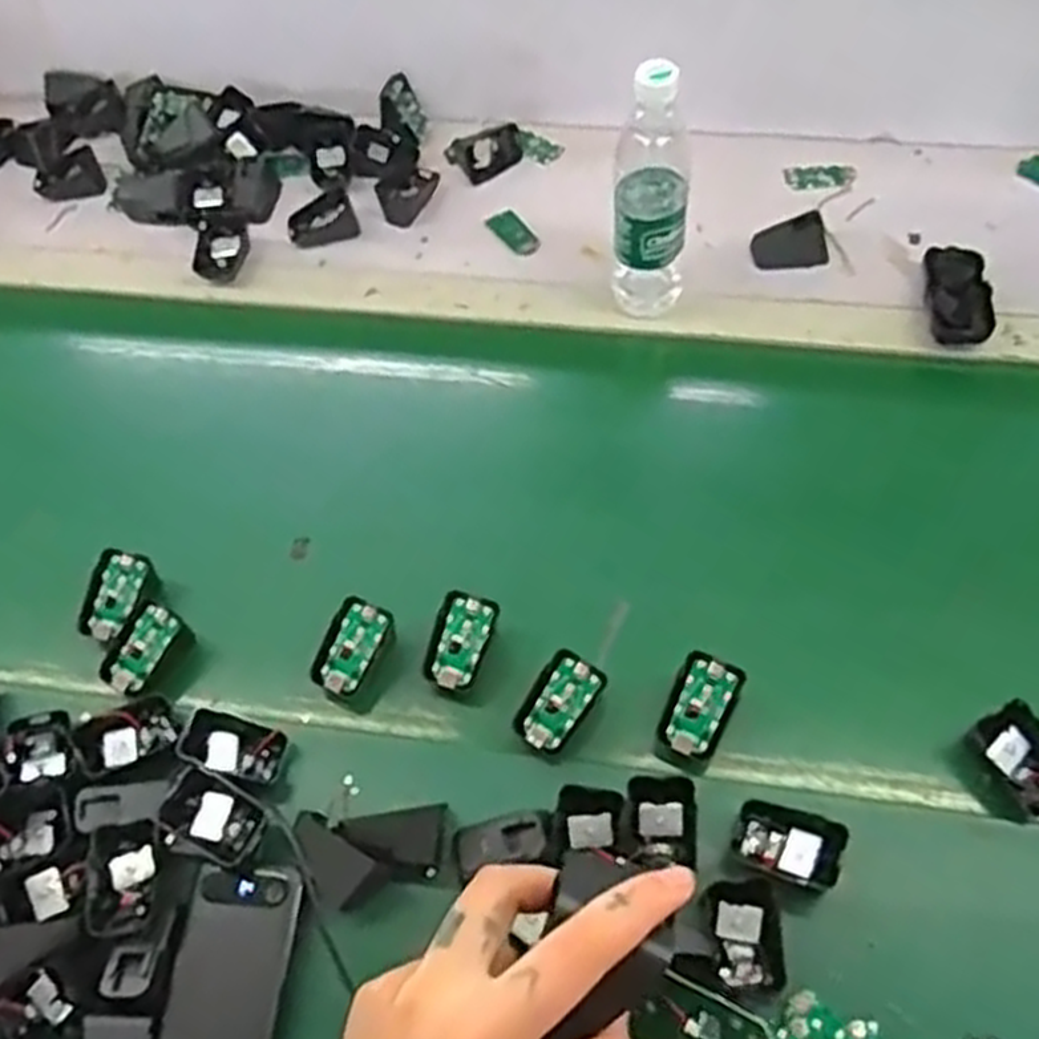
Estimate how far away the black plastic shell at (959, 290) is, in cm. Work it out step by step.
Opposite edges: (959, 247), (959, 345)
Real span ≈ 8.6 cm
Span in pixels = 345 - 247 = 98 px
Focal length ≈ 1010 px
Distance from the camera = focal length * real span / span in pixels = 1010 * 8.6 / 98 = 88.6 cm
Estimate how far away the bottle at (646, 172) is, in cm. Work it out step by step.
Opposite edges: (654, 58), (649, 317)
Real span ≈ 21.7 cm
Span in pixels = sqrt((654 - 649)^2 + (317 - 58)^2) = 259 px
Distance from the camera = focal length * real span / span in pixels = 1010 * 21.7 / 259 = 84.6 cm
